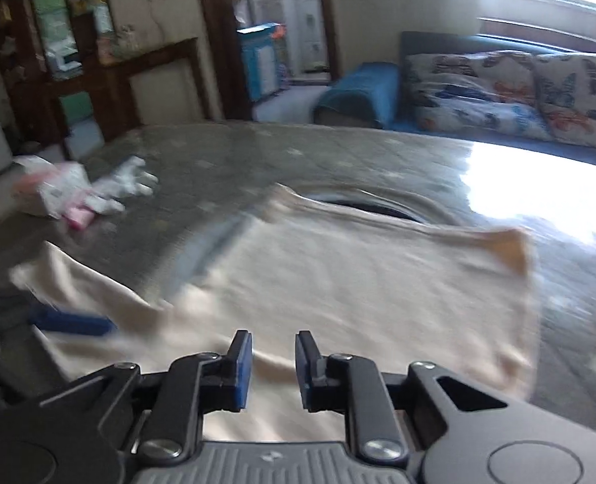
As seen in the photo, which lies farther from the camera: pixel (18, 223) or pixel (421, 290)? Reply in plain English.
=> Pixel (18, 223) is farther.
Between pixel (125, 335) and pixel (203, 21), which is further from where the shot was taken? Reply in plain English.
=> Pixel (203, 21) is the more distant one.
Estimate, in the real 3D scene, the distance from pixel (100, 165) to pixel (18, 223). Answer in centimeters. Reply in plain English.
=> ~19.9 cm
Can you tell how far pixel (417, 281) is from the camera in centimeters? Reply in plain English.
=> Roughly 30.5 cm from the viewpoint.
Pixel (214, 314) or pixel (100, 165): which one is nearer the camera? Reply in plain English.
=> Pixel (214, 314) is nearer the lens.
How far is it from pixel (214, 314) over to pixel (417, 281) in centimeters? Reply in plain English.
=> They're about 17.1 cm apart.
